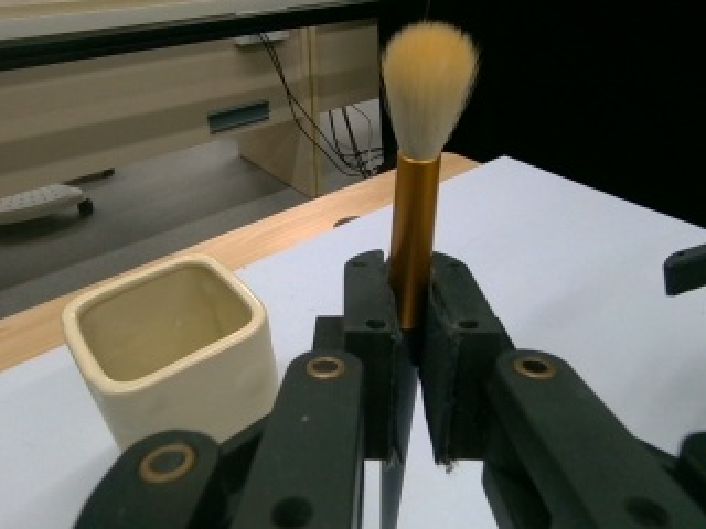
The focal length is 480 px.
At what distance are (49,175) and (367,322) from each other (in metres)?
1.433

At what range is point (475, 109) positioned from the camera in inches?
58.93

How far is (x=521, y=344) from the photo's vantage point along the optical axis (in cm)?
36.0

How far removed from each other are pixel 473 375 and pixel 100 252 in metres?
1.700

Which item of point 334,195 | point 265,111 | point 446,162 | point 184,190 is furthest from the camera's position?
point 184,190

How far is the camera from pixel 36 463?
0.931 ft

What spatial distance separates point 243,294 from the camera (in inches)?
9.50

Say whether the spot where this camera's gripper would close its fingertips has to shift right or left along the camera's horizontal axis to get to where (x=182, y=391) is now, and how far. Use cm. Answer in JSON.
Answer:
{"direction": "left", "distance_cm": 8.4}

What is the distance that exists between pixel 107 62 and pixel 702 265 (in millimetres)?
1343

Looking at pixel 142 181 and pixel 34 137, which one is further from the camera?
pixel 142 181

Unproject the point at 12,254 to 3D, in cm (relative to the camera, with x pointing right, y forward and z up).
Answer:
(-110.7, 154.7, 3.2)

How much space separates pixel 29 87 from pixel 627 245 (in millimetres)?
1292

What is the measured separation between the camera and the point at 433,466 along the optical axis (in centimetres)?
28.0

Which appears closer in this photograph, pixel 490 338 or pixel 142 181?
pixel 490 338

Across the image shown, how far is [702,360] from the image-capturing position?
1.130ft

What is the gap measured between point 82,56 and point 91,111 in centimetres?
37.3

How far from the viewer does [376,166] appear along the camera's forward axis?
2002mm

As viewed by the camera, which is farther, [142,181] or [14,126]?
[142,181]

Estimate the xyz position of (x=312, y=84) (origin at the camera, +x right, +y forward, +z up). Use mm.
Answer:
(-137, 1613, 606)

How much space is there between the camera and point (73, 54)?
0.889m

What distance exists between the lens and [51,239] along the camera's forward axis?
1.619 metres

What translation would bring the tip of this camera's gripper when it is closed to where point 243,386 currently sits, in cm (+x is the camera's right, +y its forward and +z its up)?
(-6.2, 11.8, -5.2)

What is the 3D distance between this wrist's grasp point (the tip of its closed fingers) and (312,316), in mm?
280

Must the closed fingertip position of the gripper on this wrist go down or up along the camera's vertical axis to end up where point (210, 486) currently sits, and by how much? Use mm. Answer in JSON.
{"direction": "down", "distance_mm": 17}

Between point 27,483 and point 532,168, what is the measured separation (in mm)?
599

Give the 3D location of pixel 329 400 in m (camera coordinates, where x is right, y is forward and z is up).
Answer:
(-0.003, 0.064, -0.018)

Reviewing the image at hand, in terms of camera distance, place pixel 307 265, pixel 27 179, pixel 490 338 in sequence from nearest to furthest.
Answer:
1. pixel 490 338
2. pixel 307 265
3. pixel 27 179
